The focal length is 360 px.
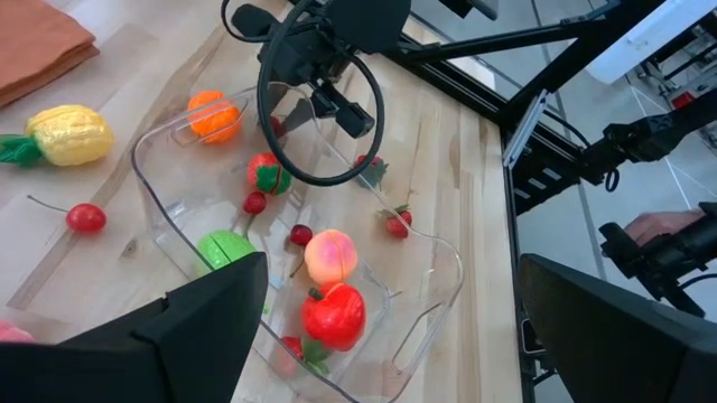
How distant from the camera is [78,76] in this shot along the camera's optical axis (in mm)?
359

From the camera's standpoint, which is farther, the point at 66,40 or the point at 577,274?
the point at 66,40

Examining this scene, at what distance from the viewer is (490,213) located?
57.2 cm

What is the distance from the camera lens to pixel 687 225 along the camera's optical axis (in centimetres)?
46.5

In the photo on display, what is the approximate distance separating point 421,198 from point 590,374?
1.441ft

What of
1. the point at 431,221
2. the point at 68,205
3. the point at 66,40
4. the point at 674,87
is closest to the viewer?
the point at 68,205

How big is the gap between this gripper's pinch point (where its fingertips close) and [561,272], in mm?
44

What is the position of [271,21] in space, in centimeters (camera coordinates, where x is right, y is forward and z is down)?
(-9.5, 38.0, -19.5)

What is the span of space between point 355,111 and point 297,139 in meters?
0.110

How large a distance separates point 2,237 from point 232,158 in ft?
0.644

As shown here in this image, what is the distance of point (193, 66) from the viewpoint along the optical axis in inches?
17.06

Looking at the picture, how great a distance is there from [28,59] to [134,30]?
0.399 ft

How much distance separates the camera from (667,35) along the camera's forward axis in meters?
3.358

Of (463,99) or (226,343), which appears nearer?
(226,343)

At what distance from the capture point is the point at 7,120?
1.016ft

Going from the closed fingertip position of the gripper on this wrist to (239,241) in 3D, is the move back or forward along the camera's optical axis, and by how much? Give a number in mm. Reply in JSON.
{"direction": "forward", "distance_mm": 200}

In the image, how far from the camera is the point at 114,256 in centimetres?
30.0

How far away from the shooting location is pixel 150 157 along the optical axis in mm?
355

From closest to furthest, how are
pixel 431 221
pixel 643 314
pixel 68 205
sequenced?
pixel 643 314 → pixel 68 205 → pixel 431 221

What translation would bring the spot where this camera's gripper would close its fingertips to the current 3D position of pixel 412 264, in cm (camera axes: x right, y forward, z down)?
(5.3, 33.9, 5.3)

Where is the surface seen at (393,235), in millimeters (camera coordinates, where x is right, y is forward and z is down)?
(40, 455, 37)

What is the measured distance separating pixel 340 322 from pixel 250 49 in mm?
389

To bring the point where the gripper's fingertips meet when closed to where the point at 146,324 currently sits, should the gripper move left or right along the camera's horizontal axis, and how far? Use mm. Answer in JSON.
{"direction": "left", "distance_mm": 48}

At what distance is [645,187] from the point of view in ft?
9.957

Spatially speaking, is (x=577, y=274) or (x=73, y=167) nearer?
(x=577, y=274)

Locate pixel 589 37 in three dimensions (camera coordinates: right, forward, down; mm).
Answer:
(359, 565, -266)

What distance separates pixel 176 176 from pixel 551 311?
35.9 centimetres
